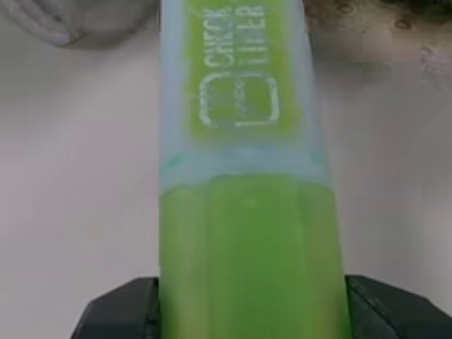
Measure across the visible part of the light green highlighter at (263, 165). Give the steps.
Real size ≈ 2.4 cm
Endpoints: (160, 167), (327, 165)
Size in the image = √((327 − 160)² + (167 − 165)²) = 167 px
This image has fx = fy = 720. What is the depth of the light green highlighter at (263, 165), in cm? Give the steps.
Depth = focal length × real size / size in the image = 720 × 2.4 / 167 = 10.3 cm
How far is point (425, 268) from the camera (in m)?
0.180
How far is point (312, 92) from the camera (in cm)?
11.2
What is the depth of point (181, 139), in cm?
10.5
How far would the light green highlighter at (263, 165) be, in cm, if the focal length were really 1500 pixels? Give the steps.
Depth = focal length × real size / size in the image = 1500 × 2.4 / 167 = 21.6 cm
